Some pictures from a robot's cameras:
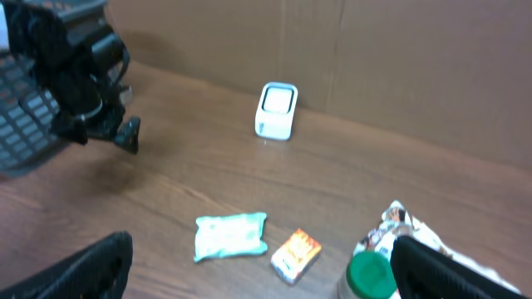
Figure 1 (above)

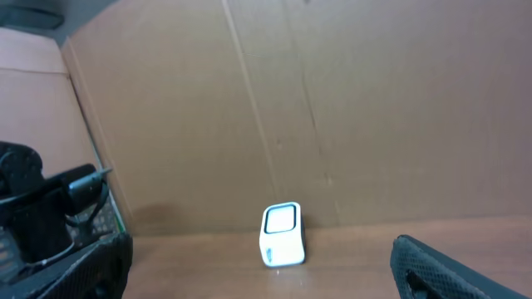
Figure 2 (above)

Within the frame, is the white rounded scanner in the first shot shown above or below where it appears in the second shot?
Above.
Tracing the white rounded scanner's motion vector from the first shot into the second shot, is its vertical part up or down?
Down.
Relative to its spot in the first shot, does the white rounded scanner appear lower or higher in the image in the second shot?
Lower.
